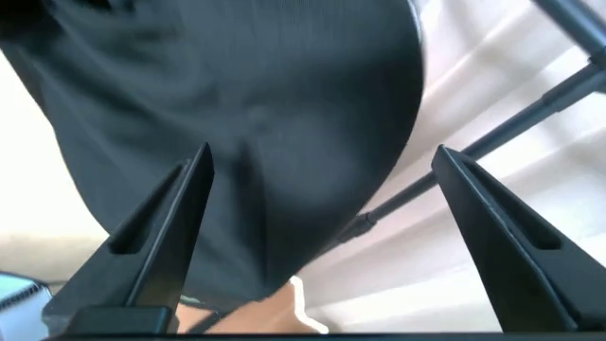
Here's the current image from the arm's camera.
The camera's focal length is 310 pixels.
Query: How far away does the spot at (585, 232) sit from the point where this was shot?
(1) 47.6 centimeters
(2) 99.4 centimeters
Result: (1)
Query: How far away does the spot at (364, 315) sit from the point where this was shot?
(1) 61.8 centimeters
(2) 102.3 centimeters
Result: (2)
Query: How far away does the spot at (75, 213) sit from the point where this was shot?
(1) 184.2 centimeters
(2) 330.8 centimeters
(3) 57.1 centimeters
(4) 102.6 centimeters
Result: (4)
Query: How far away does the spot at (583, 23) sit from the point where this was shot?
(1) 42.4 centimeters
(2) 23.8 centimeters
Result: (2)
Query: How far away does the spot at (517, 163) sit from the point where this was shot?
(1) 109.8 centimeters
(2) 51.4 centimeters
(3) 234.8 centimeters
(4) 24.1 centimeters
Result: (2)
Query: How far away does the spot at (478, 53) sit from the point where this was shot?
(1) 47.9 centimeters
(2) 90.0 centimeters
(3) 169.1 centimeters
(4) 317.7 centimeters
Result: (1)
